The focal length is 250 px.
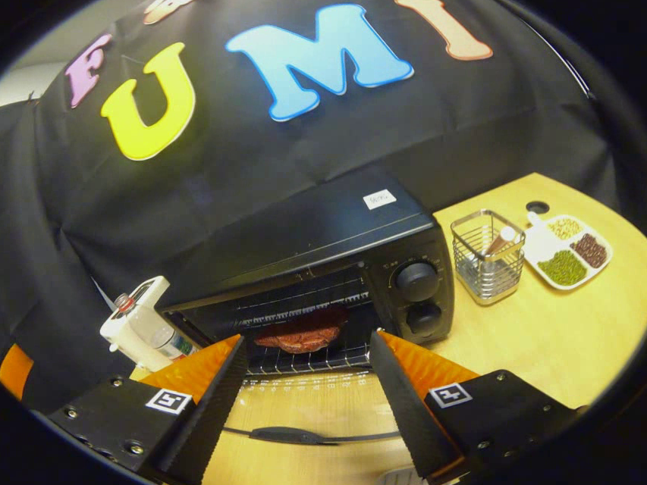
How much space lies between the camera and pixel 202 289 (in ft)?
0.76

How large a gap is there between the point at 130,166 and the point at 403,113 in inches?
26.91

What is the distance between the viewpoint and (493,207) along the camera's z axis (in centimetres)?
43.1

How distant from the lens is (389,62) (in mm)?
359

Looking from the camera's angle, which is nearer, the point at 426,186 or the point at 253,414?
the point at 253,414

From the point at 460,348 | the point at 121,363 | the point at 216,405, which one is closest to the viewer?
the point at 216,405

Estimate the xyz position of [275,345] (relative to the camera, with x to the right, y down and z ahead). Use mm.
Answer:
(-57, 146, 275)

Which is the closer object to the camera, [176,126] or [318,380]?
[318,380]

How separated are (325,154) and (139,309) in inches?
18.39

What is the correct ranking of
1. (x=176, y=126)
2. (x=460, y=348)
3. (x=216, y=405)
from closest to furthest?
(x=216, y=405)
(x=460, y=348)
(x=176, y=126)

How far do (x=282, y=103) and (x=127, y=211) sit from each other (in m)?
0.54

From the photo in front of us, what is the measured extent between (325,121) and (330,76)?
11.5 centimetres

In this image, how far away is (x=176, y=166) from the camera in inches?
18.84

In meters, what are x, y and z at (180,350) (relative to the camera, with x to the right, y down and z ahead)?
(-0.218, 0.193, 0.294)

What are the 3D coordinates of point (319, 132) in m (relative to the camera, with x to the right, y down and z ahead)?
(-0.004, -0.253, 0.449)

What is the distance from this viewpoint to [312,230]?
0.25m

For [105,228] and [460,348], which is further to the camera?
[105,228]

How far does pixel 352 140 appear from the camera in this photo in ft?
1.49

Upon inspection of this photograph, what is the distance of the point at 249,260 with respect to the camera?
0.25 metres

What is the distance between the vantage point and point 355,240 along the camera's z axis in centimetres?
20.0

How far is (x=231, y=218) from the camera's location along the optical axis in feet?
1.80

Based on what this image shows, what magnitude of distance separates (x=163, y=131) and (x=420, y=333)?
65.5 centimetres

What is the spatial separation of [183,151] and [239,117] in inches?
6.43
